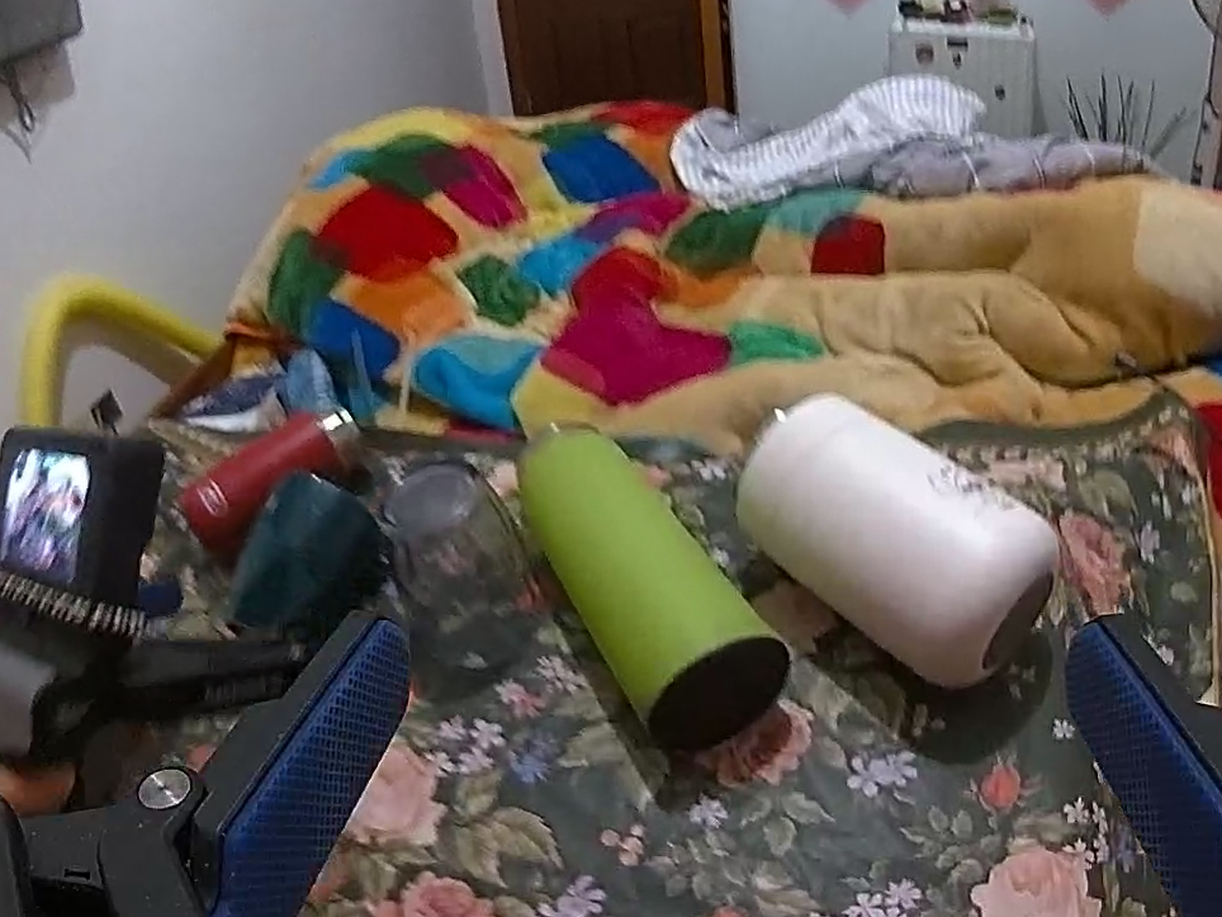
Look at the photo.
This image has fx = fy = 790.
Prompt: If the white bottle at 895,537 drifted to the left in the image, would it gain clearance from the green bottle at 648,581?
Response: no

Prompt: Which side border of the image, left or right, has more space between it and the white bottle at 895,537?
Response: left

